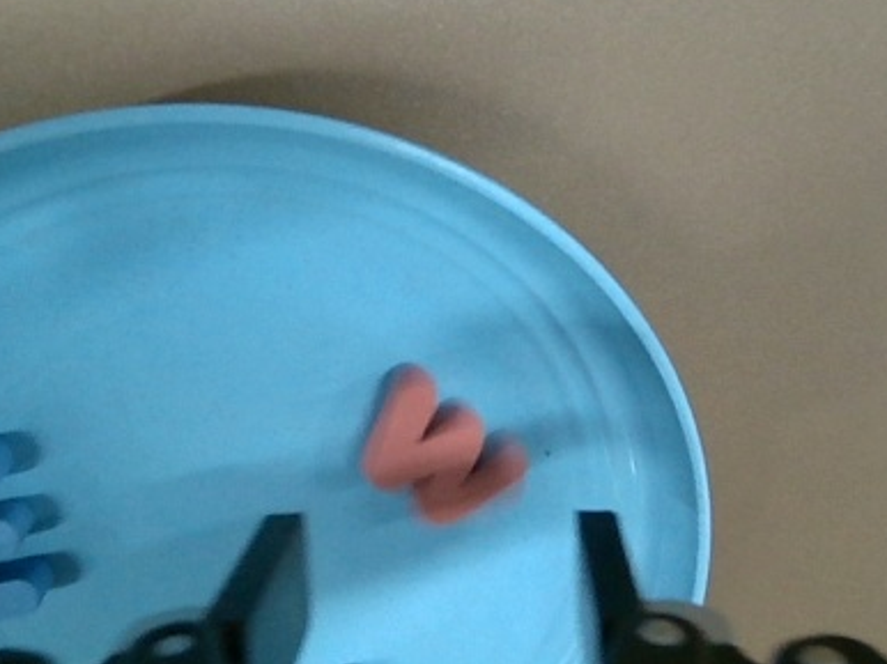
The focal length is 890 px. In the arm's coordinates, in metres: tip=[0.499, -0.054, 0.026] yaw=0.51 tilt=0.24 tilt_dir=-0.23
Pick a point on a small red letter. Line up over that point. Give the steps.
Small red letter: pixel (435, 453)
Going straight down, the gripper lands at: (425, 483)
Offset right in the image ≈ 0.003 m
Offset up in the image ≈ 0.007 m
Image right, in the arm's axes = (cos(yaw), sin(yaw)) = (cos(0.51), sin(0.51)) = (0.873, 0.488)
Image up, in the arm's axes = (-sin(yaw), cos(yaw)) = (-0.488, 0.873)
Move = offset right × image right + offset up × image up = 0.003 × (0.873, 0.488) + 0.007 × (-0.488, 0.873) = (-0.001, 0.008) m
Goal = tip + move = (0.499, -0.054) + (-0.001, 0.008) = (0.498, -0.046) m
Distance to move = √((-0.001)² + 0.008²) = 0.008 m
Lined up already (within 0.02 m)? 0.008 < 0.02, so yes
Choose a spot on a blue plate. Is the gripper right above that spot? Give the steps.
Blue plate: pixel (173, 295)
Going straight down, the gripper lands at: (425, 483)
Offset right in the image ≈ -0.047 m
Offset up in the image ≈ 0.043 m
Image right, in the arm's axes = (cos(yaw), sin(yaw)) = (cos(0.51), sin(0.51)) = (0.873, 0.488)
Image up, in the arm's axes = (-sin(yaw), cos(yaw)) = (-0.488, 0.873)
Move = offset right × image right + offset up × image up = -0.047 × (0.873, 0.488) + 0.043 × (-0.488, 0.873) = (-0.062, 0.015) m
Goal = tip + move = (0.499, -0.054) + (-0.062, 0.015) = (0.437, -0.039) m
Distance to move = √((-0.062)² + 0.015²) = 0.064 m
Lined up (within 0.02 m)? 0.064 ≥ 0.02, so no
